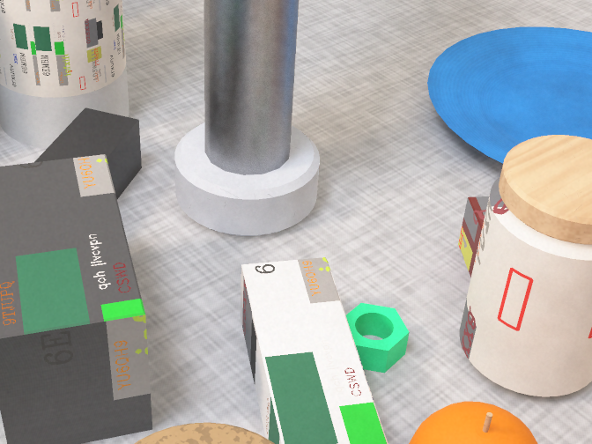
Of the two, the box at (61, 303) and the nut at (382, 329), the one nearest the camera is the box.
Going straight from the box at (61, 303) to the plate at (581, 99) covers 46.0 centimeters.
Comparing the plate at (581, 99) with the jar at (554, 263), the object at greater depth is the plate.
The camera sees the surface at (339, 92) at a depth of 71.9 centimeters.
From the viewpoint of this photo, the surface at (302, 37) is 78.4 centimeters away.
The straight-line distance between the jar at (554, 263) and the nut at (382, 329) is 11.6 centimeters.
